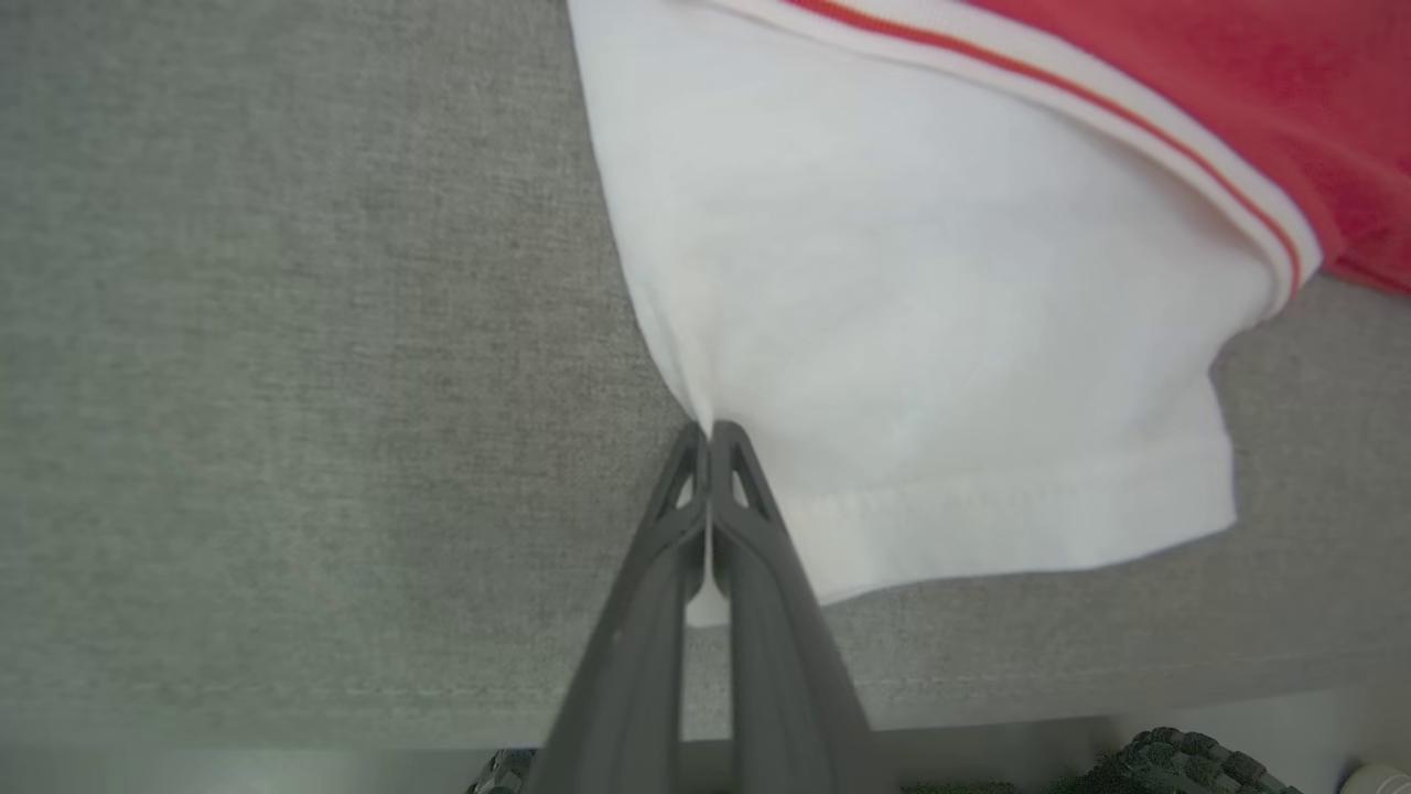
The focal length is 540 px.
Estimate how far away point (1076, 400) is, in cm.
10.6
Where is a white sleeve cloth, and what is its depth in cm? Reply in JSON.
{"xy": [948, 293], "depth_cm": 10.1}
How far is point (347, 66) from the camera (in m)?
0.085
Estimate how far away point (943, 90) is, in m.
0.097
